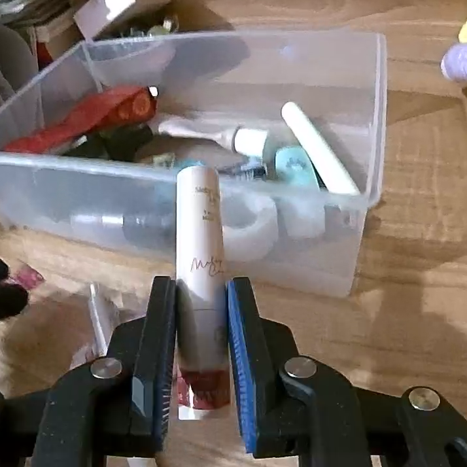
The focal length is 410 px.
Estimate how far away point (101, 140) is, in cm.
27.5
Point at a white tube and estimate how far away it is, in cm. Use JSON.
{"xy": [197, 209], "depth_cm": 13.0}
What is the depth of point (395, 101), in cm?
30.3
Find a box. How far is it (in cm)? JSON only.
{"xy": [216, 76], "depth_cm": 31.0}
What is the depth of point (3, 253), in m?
0.273
